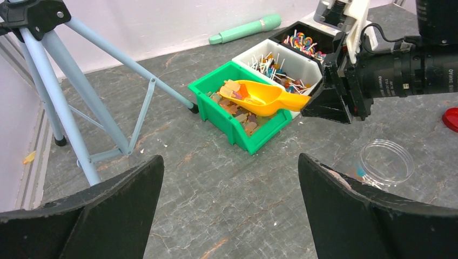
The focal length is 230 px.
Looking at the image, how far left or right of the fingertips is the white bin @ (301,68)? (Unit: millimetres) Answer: 159mm right
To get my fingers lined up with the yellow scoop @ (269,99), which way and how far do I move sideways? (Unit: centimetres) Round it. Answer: 7cm right
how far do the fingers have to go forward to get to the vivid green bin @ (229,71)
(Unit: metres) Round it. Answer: 0.34m
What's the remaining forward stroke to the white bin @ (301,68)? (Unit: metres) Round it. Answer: 0.36m
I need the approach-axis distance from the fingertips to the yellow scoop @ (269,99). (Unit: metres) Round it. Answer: 0.23m
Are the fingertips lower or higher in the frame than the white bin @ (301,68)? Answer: lower
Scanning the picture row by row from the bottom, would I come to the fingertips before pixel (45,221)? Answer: no
